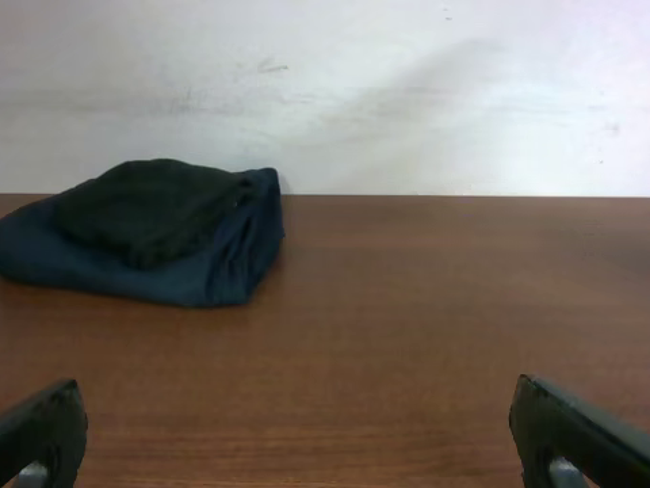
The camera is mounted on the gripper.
Which is nearer in depth, the spot at pixel column 431, row 376 or the spot at pixel column 440, row 308?
A: the spot at pixel column 440, row 308 B: the spot at pixel column 431, row 376

B

The spot at pixel column 641, row 346 is how far from the camera?
A: 5.3 in B: 8.8 in C: 24.1 in D: 14.6 in

D

Compute the norm of the vector from the spot at pixel column 641, row 346 to the spot at pixel column 554, row 250.
A: 8.7 in B: 6.1 in

B

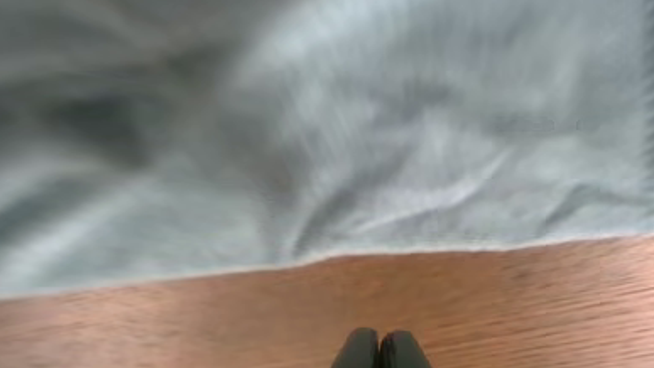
Which is nearer in depth, the spot at pixel column 293, row 216 or the spot at pixel column 110, row 316?
A: the spot at pixel column 293, row 216 B: the spot at pixel column 110, row 316

A

The spot at pixel column 288, row 221 is how far from the camera?
A: 5.0 in B: 8.5 in

A

Compute the norm of the vector from the spot at pixel column 293, row 216 to the spot at pixel column 636, row 243.
A: 1.8 in B: 5.4 in C: 3.1 in

C

